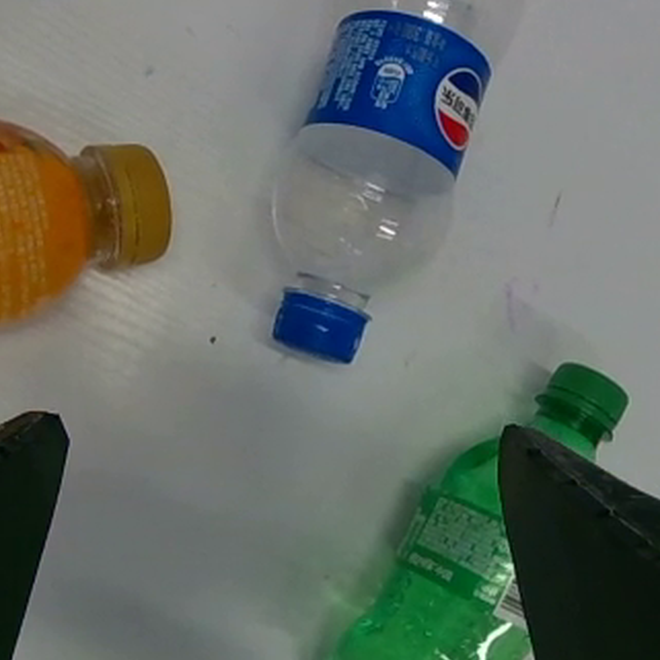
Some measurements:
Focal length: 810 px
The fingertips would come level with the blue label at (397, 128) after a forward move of 14 centimetres.
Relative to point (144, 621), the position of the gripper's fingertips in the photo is higher.
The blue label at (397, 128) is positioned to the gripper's right.
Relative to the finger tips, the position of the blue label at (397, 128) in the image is higher.
